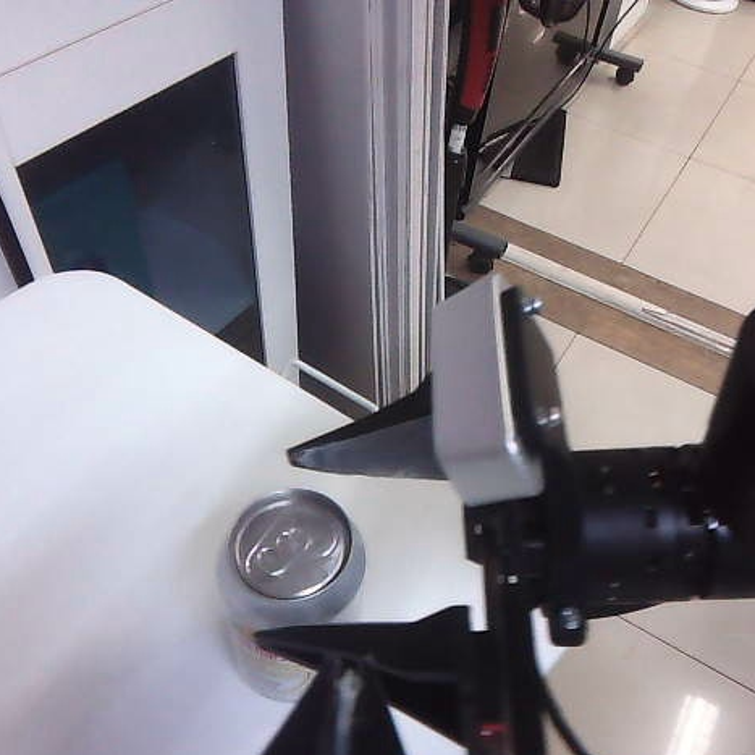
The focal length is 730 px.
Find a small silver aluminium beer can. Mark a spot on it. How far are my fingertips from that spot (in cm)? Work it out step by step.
Where the fingertips would meet: at (347, 683), depth ≈ 9.5 cm
Small silver aluminium beer can: at (293, 565), depth ≈ 30.9 cm
Ahead = object depth - fingertip depth = 30.9 - 9.5 = 21.4 cm
Right of the fingertips ≈ -4.4 cm
Down from the fingertips ≈ 3.6 cm
Total distance = √(ahead² + right² + down²) = √(21.4² + (-4.4)² + 3.6²) = 22.1 cm
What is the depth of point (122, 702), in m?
0.38
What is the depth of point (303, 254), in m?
1.03
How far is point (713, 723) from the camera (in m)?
1.18
